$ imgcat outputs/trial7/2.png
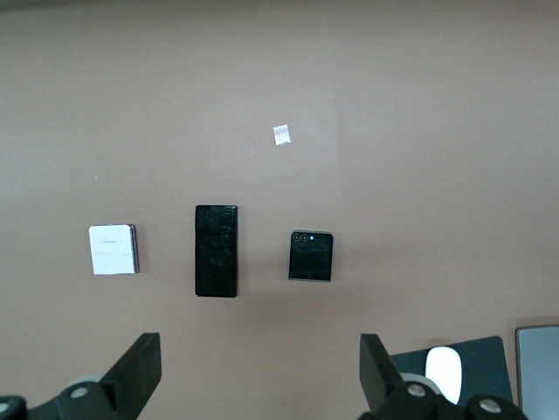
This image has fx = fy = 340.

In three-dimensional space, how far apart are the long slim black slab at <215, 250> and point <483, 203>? Taking depth into account, the long slim black slab at <215, 250> and point <483, 203> are 45.2 cm apart.
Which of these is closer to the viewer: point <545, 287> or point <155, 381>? Between point <545, 287> and point <155, 381>, the one more in the foreground is point <155, 381>.
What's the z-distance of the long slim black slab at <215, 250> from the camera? The range from the camera to the long slim black slab at <215, 250> is 57.0 cm.
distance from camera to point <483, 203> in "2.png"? In camera coordinates, point <483, 203> in "2.png" has a depth of 55.6 cm.
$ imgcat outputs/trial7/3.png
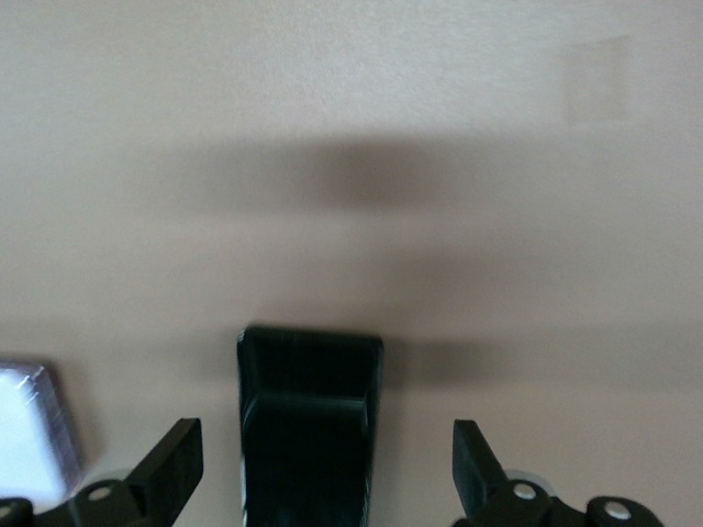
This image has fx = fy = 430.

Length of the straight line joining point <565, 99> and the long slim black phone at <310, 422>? Measured point to point, point <565, 99> and the long slim black phone at <310, 422> are 17.8 cm apart.
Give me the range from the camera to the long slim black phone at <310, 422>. The long slim black phone at <310, 422> has a depth from the camera of 20.6 cm.
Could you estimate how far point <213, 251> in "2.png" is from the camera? The depth at point <213, 251> in "2.png" is 57.0 cm.
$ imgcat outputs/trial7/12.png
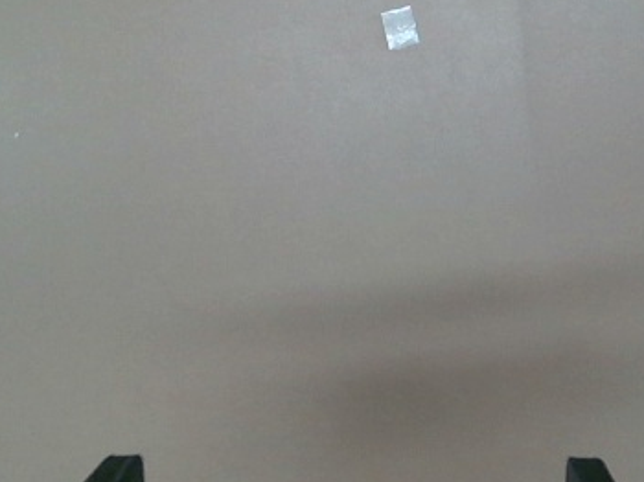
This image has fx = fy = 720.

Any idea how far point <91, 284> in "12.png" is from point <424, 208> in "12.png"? The estimated distance from point <424, 208> in "12.png" to point <91, 284> in "12.png" is 28.4 cm.
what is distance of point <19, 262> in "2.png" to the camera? The camera sees point <19, 262> in "2.png" at a depth of 59.6 cm.
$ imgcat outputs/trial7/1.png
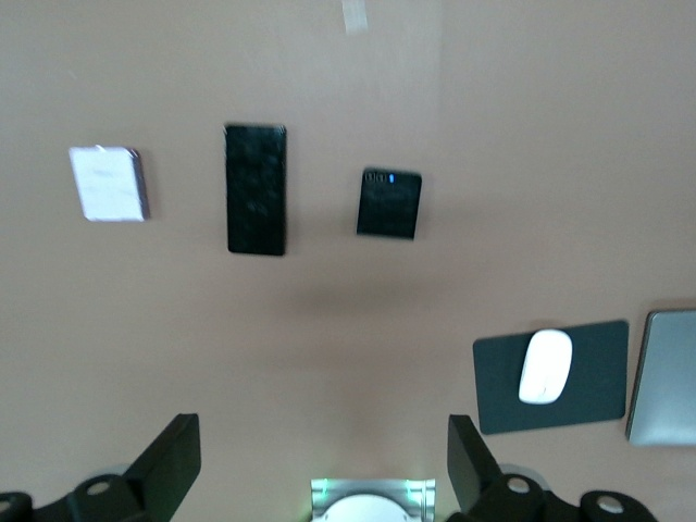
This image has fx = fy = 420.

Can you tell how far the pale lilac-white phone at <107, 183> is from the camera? Seen from the camera, the pale lilac-white phone at <107, 183> lies at a depth of 50.3 cm.
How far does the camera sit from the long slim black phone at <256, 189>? Along the camera's viewing axis, the long slim black phone at <256, 189> is 50.1 cm out.
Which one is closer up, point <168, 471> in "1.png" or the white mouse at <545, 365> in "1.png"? In the comparison between point <168, 471> in "1.png" and the white mouse at <545, 365> in "1.png", the closer to the camera is point <168, 471> in "1.png".
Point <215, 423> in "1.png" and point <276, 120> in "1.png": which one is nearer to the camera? When point <215, 423> in "1.png" and point <276, 120> in "1.png" are compared by distance to the camera, the closer is point <276, 120> in "1.png".
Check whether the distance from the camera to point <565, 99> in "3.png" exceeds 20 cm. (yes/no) no
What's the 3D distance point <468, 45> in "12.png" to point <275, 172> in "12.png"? Between point <468, 45> in "12.png" and point <275, 172> in "12.png", the distance is 18.2 cm.
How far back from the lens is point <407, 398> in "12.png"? The estimated depth of point <407, 398> in "12.png" from the camera is 58.4 cm.
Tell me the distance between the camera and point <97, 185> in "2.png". From where the picture was taken, point <97, 185> in "2.png" is about 57.8 cm away.
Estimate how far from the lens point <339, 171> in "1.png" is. Looking through the camera, point <339, 171> in "1.png" is about 50.2 cm away.
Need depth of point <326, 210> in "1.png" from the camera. In camera coordinates, point <326, 210> in "1.png" has a depth of 51.8 cm.
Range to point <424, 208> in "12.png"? Measured from the camera, point <424, 208> in "12.png" is 55.9 cm away.
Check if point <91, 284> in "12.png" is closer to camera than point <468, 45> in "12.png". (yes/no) no
